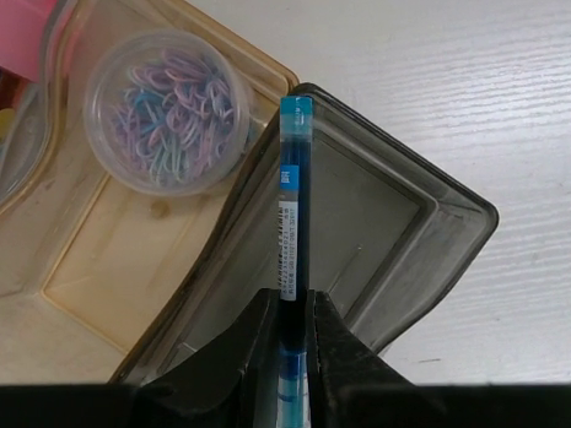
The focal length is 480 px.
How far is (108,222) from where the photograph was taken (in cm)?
23.9

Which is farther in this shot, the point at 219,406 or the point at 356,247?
the point at 356,247

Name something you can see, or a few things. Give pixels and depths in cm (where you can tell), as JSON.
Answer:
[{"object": "clear container", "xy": [457, 210]}, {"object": "bluish pen", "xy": [291, 204], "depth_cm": 13.9}]

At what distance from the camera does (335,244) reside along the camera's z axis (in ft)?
0.73

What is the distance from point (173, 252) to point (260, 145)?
95 mm

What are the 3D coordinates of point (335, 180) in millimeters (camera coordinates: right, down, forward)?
(23, -15, 220)

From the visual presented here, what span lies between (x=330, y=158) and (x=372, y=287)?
0.206 feet

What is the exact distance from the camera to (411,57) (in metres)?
0.22

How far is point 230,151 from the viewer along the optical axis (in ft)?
0.56

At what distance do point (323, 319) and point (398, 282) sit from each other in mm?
115

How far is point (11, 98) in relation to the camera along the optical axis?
0.704ft

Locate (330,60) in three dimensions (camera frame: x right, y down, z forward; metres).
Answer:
(0.021, -0.069, 0.221)

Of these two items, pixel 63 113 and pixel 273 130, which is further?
pixel 63 113

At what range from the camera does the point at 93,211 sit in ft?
0.79

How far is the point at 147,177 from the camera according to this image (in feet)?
0.59

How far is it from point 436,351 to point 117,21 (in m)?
0.19

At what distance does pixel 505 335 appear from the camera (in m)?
0.21

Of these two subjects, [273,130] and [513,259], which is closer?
[273,130]
